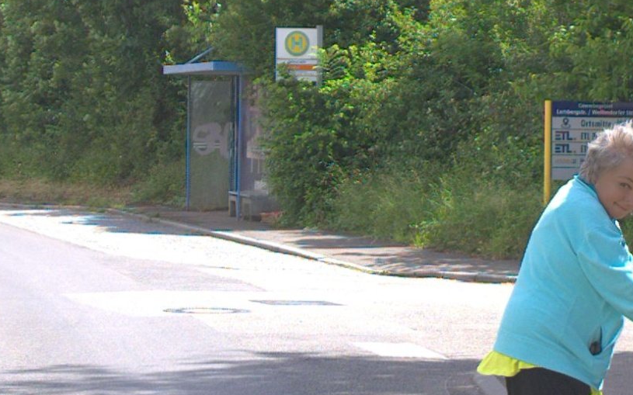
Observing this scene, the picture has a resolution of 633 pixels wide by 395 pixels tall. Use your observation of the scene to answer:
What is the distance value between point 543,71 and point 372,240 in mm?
3812

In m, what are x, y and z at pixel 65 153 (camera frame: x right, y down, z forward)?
(-6.38, -1.12, 67.61)

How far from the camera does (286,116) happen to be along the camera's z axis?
47.1m

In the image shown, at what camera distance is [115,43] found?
204 ft

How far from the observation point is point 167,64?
61.7 m

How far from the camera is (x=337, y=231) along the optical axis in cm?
4234

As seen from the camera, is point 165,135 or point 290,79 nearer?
point 290,79

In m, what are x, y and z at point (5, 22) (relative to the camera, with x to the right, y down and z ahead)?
(-8.97, -5.01, 76.70)

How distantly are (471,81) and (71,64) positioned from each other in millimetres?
28614

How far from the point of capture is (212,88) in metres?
52.3

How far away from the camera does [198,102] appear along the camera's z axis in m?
61.8

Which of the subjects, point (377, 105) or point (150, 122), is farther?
point (150, 122)

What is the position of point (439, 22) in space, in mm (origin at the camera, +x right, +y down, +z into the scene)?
(1986, -2820, 43266)

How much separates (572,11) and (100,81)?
28.2 meters

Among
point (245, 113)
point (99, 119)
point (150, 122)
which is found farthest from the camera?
point (99, 119)

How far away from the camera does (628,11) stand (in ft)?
119

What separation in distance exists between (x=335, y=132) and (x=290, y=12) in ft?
9.25

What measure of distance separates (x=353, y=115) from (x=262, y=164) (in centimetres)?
745

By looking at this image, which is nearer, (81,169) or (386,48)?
(386,48)

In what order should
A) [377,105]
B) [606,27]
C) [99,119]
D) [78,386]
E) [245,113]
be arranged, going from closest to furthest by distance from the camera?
[78,386], [606,27], [377,105], [245,113], [99,119]

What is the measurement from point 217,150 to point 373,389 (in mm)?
36569

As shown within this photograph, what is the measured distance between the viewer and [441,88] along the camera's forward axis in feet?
143

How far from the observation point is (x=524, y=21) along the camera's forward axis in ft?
132
